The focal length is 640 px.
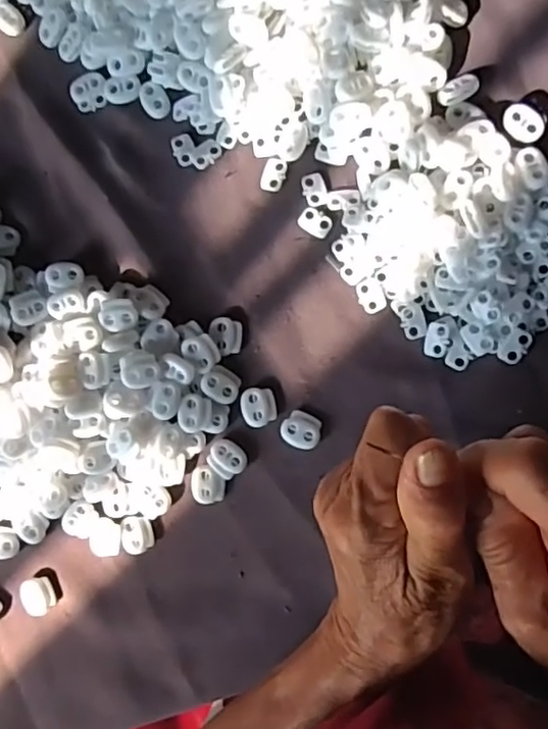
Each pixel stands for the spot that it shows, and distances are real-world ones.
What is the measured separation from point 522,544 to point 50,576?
28.1cm

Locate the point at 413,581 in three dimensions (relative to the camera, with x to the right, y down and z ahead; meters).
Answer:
(0.050, 0.078, 0.226)

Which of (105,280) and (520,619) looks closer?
(520,619)

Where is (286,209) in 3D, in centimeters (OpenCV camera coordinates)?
(0.7, -8.8, 37.4)

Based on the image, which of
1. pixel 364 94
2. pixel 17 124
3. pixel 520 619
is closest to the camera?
pixel 520 619

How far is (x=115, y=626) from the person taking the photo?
37.1 cm

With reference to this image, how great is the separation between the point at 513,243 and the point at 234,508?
0.21 m

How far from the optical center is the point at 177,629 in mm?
364

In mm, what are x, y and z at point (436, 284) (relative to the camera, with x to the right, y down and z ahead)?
(88, -42, 354)

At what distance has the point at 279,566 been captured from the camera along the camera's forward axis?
14.25 inches

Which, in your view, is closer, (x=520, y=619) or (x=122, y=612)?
(x=520, y=619)

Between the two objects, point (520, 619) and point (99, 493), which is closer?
point (520, 619)

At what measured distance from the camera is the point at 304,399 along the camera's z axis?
0.36m

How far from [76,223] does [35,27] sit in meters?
0.12

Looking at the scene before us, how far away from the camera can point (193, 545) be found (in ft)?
1.20

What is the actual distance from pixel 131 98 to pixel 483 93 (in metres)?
0.20

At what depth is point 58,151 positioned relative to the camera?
1.288 feet

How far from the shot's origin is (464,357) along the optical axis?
0.35m

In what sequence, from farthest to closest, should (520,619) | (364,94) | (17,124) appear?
1. (17,124)
2. (364,94)
3. (520,619)

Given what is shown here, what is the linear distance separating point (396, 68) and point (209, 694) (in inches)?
14.41

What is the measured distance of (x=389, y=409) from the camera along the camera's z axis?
24.3 centimetres

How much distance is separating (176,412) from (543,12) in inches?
11.59

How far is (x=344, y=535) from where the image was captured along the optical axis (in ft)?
0.76
